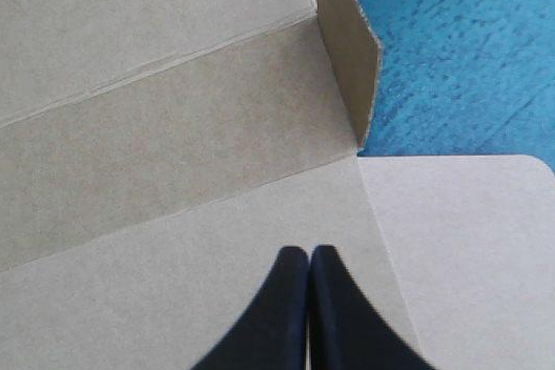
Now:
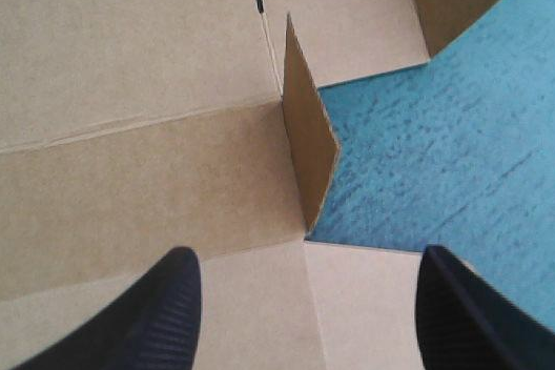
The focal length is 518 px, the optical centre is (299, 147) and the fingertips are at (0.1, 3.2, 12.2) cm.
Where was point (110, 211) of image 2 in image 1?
[160, 151]
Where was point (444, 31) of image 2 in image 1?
out of view
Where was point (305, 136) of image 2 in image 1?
[345, 45]
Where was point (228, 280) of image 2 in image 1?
[285, 202]
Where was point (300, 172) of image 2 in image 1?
[344, 88]
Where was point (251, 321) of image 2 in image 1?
[313, 239]
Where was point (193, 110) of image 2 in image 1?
[227, 40]
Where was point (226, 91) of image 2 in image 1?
[257, 15]
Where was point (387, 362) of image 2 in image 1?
[459, 264]
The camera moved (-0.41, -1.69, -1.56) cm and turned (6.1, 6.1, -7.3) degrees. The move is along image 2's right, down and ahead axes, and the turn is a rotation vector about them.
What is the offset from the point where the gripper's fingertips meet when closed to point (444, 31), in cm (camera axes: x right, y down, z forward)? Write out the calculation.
In image 1: out of view, so can't triangulate
Depth ≈ 33.0 cm
Right of the camera = (x − centre x) × depth / focal length = (444 − 299) × 33.0 / 518 = 9.2 cm
Down from the camera = (y − centre y) × depth / focal length = (31 − 147) × 33.0 / 518 = -7.4 cm
Offset = (right, down, depth) − fingertips = (9.2, -7.4, 33.0) − (0.1, 3.2, 12.2) = (9.1, -10.6, 20.8) cm
If I closed now, would that point be between the fingertips? no
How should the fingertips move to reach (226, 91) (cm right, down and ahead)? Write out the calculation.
In image 1: (257, 15)
Lens distortion: small
Corrected for the turn = (257, 15) rotated by (-6.1, -6.1, 7.3) degrees = (216, 63)
Disparity in y = 63 − 91 = -28 px
Pixels from centre = 63 − 147 = -84 px
Depth = (focal length × move down − pixels from centre × move ahead) / disparity = (518 × (-1.69) − (-84) × (-1.56)) / (-28) = (-875.42 − 131.04) / (-28) = -1006.46 / (-28) = 35.9 cm
Right of the camera = (x − centre x) × depth / focal length = (226 − 299) × 35.9 / 518 = -5.1 cm
Down from the camera = (y − centre y) × depth / focal length = (91 − 147) × 35.9 / 518 = -3.9 cm
Offset = (right, down, depth) − fingertips = (-5.1, -3.9, 35.9) − (0.1, 3.2, 12.2) = (-5.2, -7.1, 23.7) cm
If I closed now, would that point be between the fingertips? no
